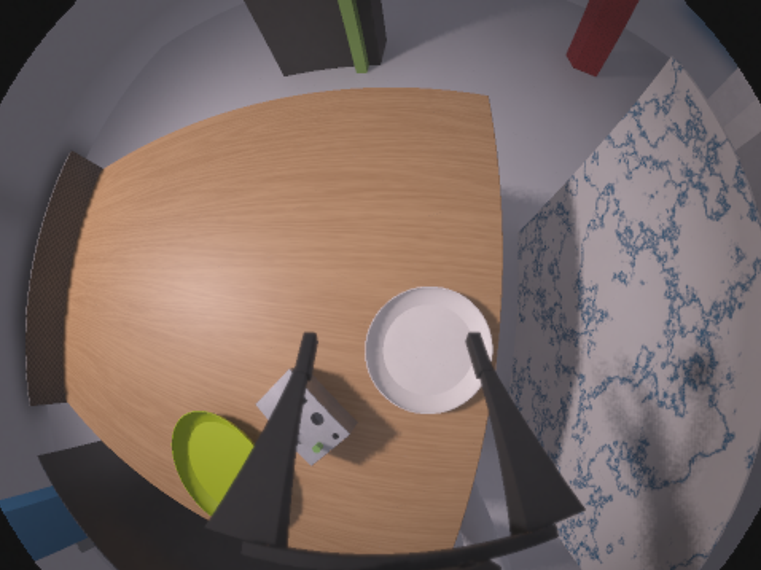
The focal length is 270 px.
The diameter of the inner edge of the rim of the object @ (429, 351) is 0.148 metres.
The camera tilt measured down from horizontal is 78 deg.
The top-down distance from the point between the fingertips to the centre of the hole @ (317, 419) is 0.134 metres.
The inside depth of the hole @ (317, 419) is 0.014 metres.
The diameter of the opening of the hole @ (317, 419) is 0.016 metres.
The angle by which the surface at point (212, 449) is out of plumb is 90 deg.
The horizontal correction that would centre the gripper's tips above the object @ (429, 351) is 0.036 metres.
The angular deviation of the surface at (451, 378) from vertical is 89 deg.
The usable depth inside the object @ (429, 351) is 0.013 metres.
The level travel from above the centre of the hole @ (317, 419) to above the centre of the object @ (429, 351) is 0.148 metres.
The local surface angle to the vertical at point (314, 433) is 88 deg.
